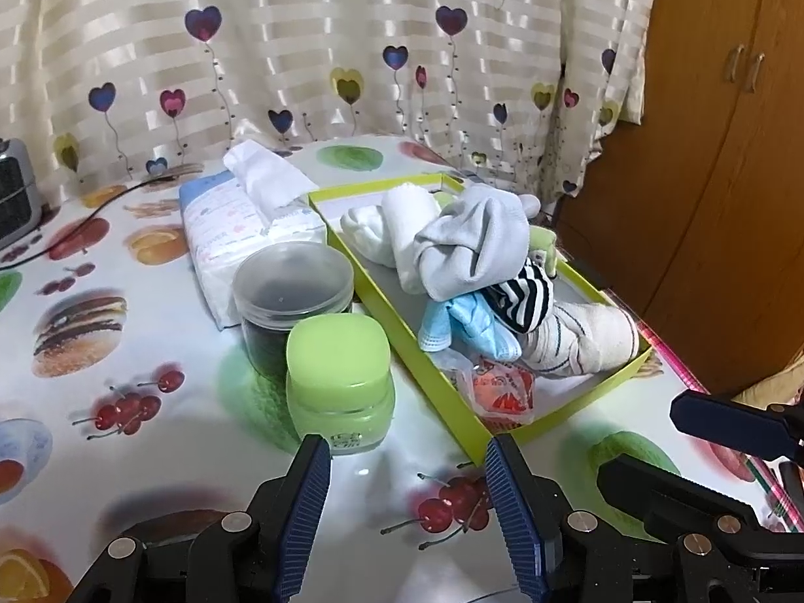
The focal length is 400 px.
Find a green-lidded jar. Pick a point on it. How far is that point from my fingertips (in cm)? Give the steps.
Where the fingertips would meet: at (405, 444), depth: about 13.1 cm
Green-lidded jar: at (340, 382), depth: about 16.8 cm
Ahead = object depth - fingertip depth = 16.8 - 13.1 = 3.7 cm
Right of the fingertips: about -2.7 cm
Down from the fingertips: about -1.7 cm
Distance = sqrt(ahead^2 + right^2 + down^2) = sqrt(3.7^2 + (-2.7)^2 + (-1.7)^2) = 4.9 cm
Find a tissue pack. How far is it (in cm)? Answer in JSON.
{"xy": [250, 222], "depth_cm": 23.5}
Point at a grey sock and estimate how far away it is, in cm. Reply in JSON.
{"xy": [473, 242], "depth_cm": 19.0}
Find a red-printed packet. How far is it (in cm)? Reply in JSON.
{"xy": [496, 389], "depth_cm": 20.2}
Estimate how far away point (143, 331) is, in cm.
25.1
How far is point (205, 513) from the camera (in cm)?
17.3
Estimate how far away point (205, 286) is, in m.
0.230
